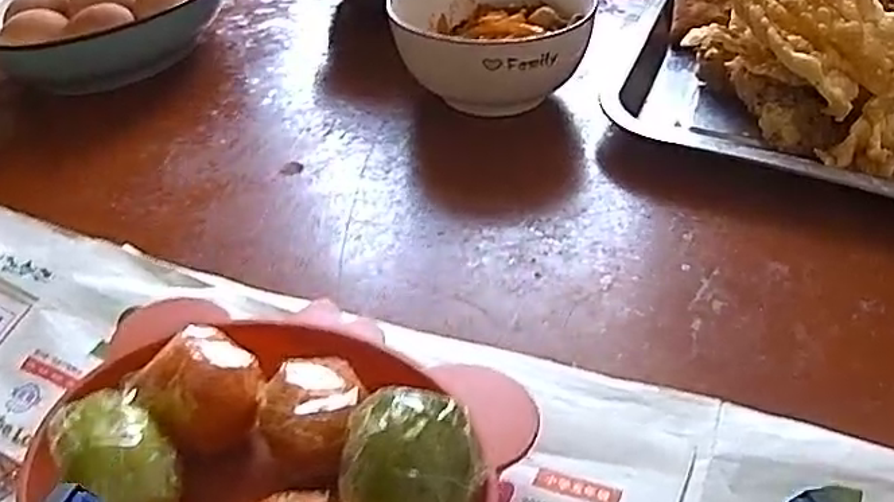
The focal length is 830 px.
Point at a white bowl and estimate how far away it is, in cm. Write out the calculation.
Position in the image: (484, 77)
Edge pixels: (395, 40), (589, 40)
Size in pixels = 589 - 395 = 194 px
Physical size ≈ 10.0 cm
Depth = focal length * physical size / size in pixels = 830 * 10.0 / 194 = 42.8 cm
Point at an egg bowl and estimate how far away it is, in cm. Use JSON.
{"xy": [147, 47], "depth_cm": 48.4}
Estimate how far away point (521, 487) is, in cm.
26.7
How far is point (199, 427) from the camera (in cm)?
25.7
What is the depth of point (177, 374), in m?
0.258
